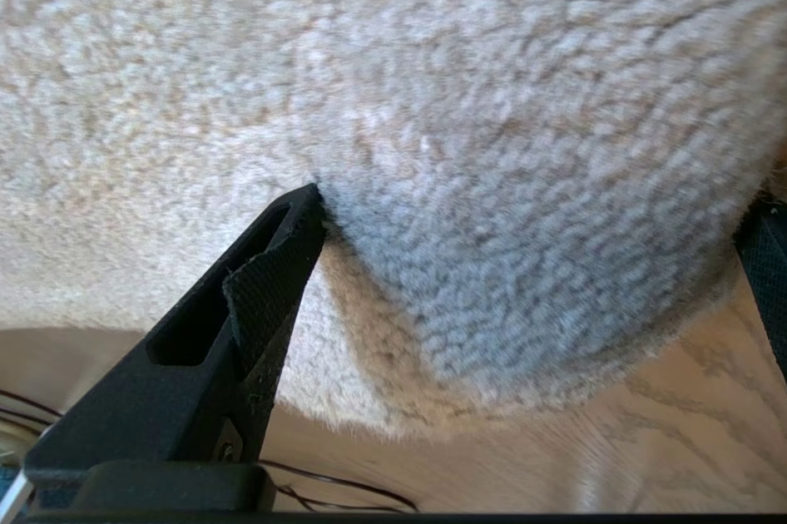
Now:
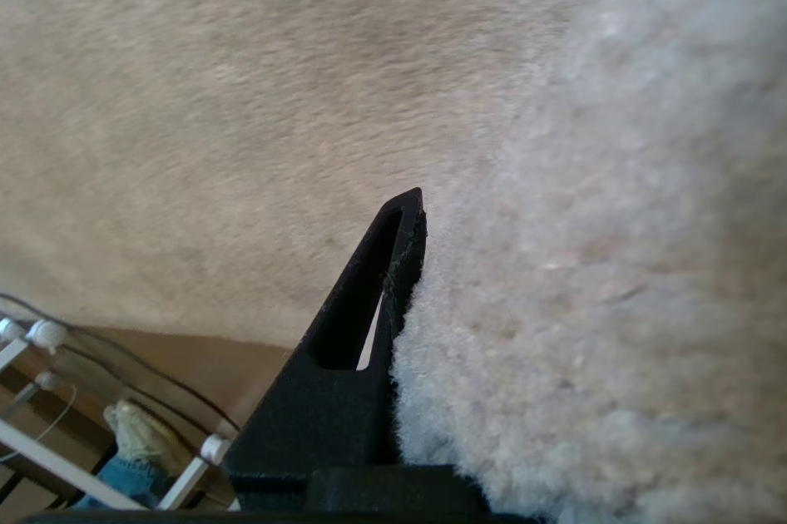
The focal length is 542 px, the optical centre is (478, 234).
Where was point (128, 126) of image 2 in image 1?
out of view
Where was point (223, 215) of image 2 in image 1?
out of view
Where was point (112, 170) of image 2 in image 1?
out of view
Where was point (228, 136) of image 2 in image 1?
out of view
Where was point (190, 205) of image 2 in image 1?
out of view
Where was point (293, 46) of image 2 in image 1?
out of view
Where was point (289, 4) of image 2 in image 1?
out of view
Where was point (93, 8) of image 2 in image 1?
out of view
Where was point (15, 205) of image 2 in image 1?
out of view
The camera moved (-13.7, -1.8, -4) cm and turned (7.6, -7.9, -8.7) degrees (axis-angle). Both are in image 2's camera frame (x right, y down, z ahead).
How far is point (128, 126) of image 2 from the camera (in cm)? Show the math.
Match in image 1: out of view, so can't triangulate
Depth by eye ≈ 31.1 cm
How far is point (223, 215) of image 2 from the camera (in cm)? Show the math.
Match in image 1: out of view, so can't triangulate
Depth by eye ≈ 34.1 cm
